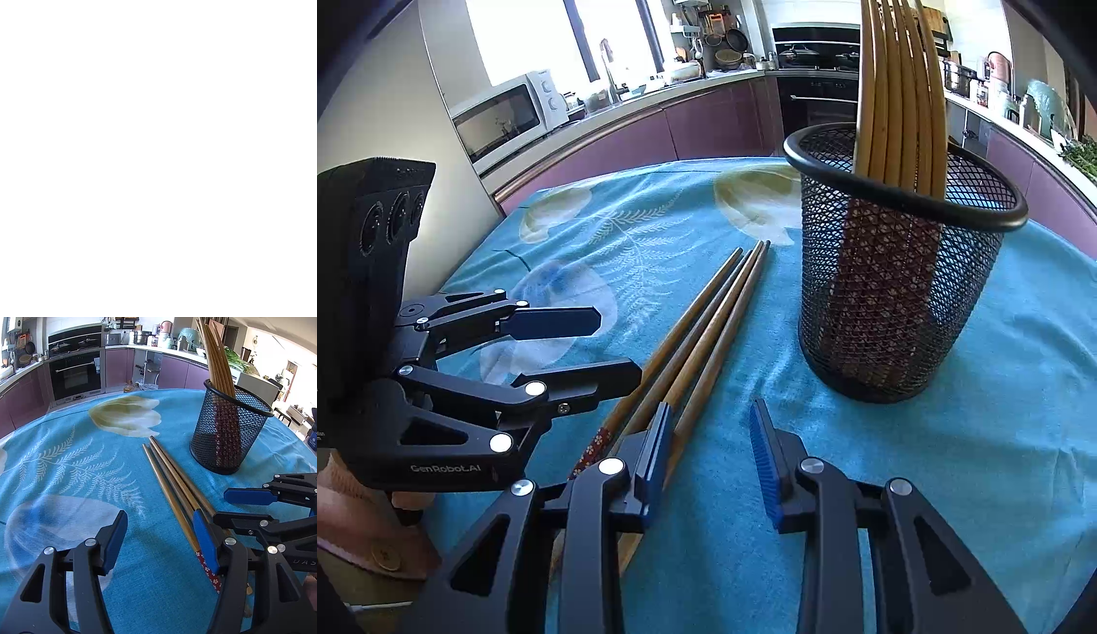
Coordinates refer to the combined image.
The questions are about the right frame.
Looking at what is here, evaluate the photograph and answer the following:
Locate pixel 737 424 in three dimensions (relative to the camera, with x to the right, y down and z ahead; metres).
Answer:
(0.013, 0.038, 0.124)

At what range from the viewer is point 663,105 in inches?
33.58

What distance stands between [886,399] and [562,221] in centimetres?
36.0

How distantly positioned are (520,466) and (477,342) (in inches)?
3.65

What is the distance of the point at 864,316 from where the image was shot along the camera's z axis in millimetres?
93

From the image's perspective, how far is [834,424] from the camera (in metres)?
0.115

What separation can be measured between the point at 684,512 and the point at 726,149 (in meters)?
1.654

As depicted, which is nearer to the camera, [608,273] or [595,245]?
[608,273]

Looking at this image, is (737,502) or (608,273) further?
(608,273)

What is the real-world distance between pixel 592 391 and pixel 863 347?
10.3 cm

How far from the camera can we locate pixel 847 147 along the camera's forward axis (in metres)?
0.099

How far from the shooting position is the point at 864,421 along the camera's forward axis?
0.112m

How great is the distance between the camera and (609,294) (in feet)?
0.651

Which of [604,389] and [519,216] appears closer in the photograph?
[604,389]

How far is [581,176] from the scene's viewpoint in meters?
0.667

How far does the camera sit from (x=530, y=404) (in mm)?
84

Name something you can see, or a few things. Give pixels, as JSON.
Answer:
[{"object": "black mesh holder", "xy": [896, 291]}]

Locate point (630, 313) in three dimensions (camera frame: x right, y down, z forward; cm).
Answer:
(-4.9, -1.5, 18.2)
